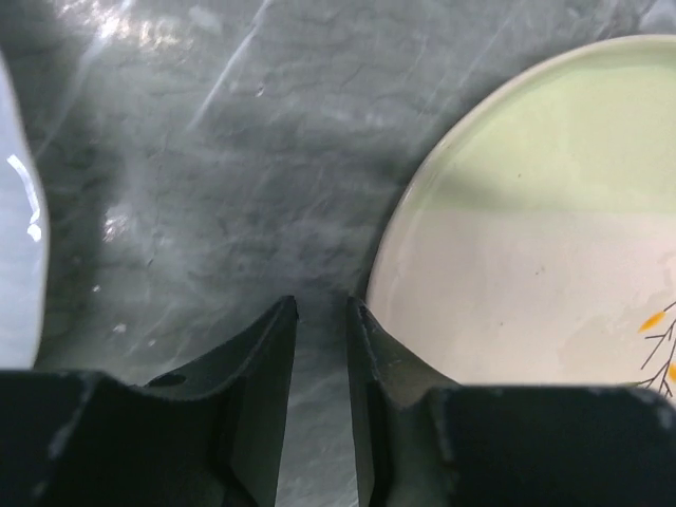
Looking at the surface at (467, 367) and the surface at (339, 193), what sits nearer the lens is the surface at (339, 193).
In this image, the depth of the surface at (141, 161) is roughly 122 mm.
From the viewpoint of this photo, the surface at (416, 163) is 153 mm away.
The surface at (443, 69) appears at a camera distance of 145 mm.
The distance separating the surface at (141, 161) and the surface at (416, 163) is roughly 93 mm.
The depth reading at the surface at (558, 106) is 154 mm.
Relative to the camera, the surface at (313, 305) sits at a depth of 157 mm.
